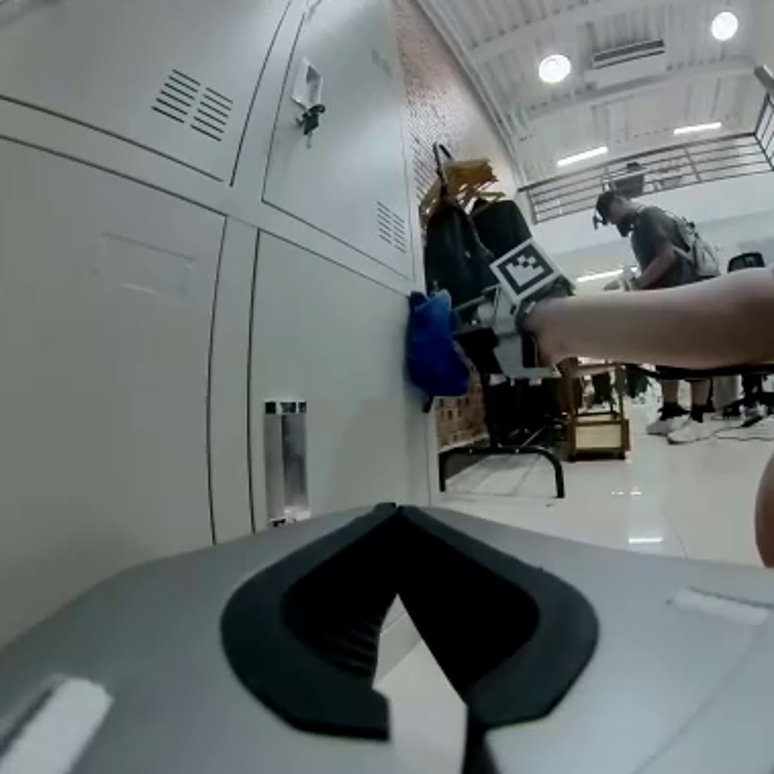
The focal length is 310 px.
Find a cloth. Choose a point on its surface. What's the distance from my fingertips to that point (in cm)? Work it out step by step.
Where the fingertips would meet: at (418, 502), depth ≈ 11.0 cm
Cloth: at (436, 348), depth ≈ 39.9 cm
Forward = object depth − fingertip depth = 39.9 − 11.0 = 28.9 cm
Right of the fingertips ≈ 4.3 cm
Down from the fingertips ≈ -7.0 cm
Distance = √(forward² + right² + down²) = √(28.9² + 4.3² + (-7.0)²) = 30.0 cm
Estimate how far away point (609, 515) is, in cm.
74.8
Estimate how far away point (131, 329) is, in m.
0.153
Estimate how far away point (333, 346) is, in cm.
29.7
